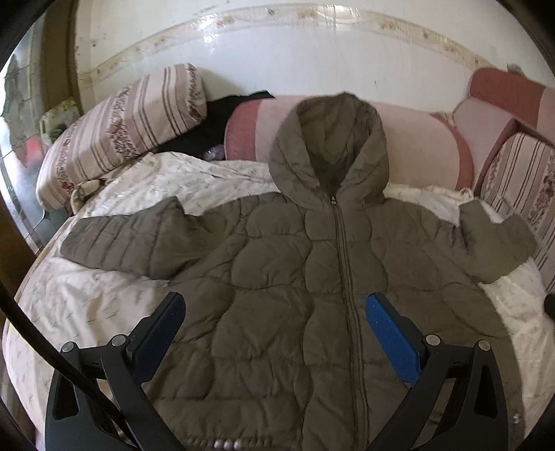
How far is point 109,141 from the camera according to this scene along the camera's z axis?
0.46m

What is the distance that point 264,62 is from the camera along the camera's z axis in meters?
0.60

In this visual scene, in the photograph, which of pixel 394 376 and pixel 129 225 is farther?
pixel 129 225

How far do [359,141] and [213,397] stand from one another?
1.845 ft

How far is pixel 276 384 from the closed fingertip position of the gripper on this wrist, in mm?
126

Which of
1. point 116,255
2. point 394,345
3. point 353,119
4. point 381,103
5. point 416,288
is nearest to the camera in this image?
point 394,345

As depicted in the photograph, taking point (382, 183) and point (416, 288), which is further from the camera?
point (382, 183)

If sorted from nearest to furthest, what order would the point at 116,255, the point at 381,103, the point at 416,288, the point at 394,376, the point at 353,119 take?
the point at 394,376
the point at 416,288
the point at 116,255
the point at 353,119
the point at 381,103

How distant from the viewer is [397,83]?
57.8 cm

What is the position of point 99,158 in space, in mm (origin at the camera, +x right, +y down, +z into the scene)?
(-556, -233, 472)

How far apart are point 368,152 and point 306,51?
51.1cm

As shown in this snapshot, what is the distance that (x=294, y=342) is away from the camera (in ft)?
0.70

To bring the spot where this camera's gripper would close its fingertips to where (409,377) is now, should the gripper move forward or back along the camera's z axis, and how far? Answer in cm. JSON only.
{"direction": "back", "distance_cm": 7.6}

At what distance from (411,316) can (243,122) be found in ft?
1.95

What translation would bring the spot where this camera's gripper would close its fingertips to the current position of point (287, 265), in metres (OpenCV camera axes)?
(0.015, 0.011, 0.166)

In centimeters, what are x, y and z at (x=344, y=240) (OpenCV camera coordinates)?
(11.0, 1.4, 33.7)

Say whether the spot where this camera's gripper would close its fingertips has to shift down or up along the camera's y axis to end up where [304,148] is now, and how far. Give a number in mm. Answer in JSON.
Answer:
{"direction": "up", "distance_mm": 206}

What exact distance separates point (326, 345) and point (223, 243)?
21.1cm

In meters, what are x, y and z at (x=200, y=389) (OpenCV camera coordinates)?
(-0.078, 0.162, 0.166)

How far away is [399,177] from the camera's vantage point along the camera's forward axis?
515 millimetres

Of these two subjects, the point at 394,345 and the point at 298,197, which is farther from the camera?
the point at 298,197

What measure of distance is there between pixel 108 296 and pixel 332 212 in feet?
1.42

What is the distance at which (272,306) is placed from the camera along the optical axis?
24.4 centimetres

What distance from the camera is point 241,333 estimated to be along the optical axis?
21.7 centimetres

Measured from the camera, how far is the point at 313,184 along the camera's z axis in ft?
1.39

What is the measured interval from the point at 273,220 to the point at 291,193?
0.08 meters

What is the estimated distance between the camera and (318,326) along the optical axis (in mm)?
228
